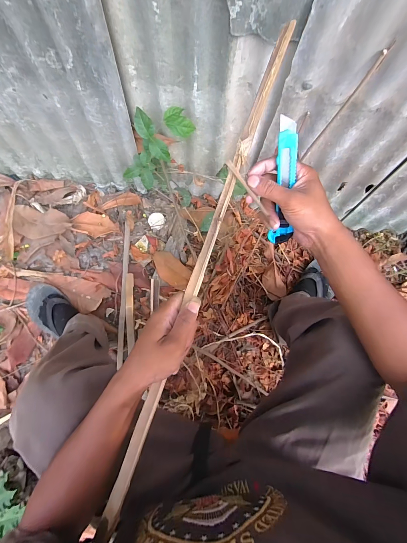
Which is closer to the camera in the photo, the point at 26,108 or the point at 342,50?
the point at 342,50

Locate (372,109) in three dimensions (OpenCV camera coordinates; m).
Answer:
(0.361, -0.347, 0.543)

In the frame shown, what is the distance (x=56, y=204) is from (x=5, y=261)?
255mm

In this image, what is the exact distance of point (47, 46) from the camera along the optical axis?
491mm

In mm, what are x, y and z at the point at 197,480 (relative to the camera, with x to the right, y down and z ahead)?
(-11, 325, 406)

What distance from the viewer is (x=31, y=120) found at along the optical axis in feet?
2.21

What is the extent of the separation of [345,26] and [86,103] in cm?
54.2

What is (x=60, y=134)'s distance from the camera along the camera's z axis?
0.71 m

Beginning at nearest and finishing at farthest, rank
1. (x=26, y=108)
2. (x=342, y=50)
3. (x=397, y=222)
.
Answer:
(x=342, y=50) → (x=26, y=108) → (x=397, y=222)

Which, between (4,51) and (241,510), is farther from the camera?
(4,51)

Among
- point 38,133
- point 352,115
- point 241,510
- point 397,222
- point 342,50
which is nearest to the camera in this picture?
point 241,510

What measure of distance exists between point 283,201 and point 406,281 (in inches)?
32.70

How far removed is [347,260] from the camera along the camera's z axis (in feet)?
1.04

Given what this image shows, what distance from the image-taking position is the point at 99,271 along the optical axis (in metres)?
0.83

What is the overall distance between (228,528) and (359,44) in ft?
2.36

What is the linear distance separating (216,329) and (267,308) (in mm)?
174

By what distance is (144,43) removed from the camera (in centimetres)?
50.8

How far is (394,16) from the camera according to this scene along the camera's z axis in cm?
40.9

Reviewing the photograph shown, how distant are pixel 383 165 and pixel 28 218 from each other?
110.1cm

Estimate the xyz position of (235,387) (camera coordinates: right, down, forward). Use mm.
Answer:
(92, 333, 746)

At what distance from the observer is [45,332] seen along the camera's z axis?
0.80 meters

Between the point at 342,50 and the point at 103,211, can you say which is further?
the point at 103,211

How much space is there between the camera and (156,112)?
0.63 metres
